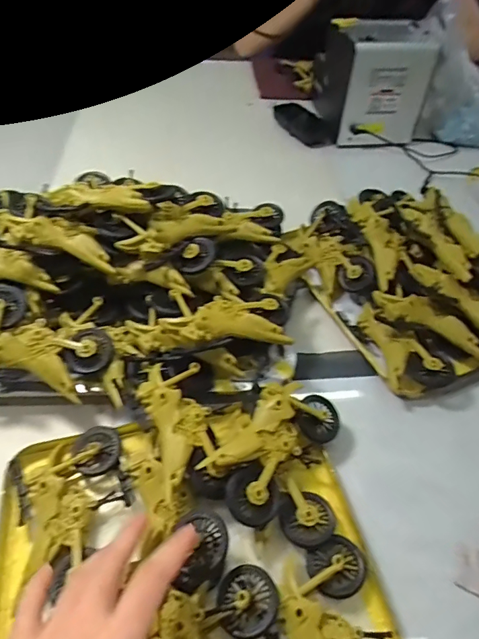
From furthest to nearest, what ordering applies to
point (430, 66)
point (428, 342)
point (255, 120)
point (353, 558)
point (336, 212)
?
point (255, 120)
point (430, 66)
point (336, 212)
point (428, 342)
point (353, 558)

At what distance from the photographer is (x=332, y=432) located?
35.2 centimetres

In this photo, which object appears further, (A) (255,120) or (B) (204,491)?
(A) (255,120)

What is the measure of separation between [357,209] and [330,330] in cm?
13.7

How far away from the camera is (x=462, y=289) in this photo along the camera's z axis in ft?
1.306

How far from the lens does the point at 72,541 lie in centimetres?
29.0

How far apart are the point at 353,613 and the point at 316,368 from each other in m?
0.198

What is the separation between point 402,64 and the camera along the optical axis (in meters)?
0.601

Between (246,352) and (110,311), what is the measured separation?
13.1 cm

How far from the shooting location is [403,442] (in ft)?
1.212

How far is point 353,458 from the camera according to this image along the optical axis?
0.353 metres

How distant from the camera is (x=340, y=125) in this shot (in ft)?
2.151

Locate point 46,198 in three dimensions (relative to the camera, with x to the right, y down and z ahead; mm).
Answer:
(-173, -108, 391)

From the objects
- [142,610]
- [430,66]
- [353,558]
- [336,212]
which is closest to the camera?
[142,610]

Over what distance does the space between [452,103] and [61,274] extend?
629 mm

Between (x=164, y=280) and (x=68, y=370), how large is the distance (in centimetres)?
10.7

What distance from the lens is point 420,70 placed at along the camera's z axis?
0.607 meters

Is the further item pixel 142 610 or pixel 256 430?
pixel 256 430

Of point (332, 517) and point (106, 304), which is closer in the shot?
point (332, 517)

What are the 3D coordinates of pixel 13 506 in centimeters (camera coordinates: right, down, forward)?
(-16.3, 13.5, 31.5)

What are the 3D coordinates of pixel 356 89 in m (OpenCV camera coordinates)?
(0.166, -0.325, 0.617)

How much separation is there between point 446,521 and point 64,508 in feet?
0.915

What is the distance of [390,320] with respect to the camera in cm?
40.1
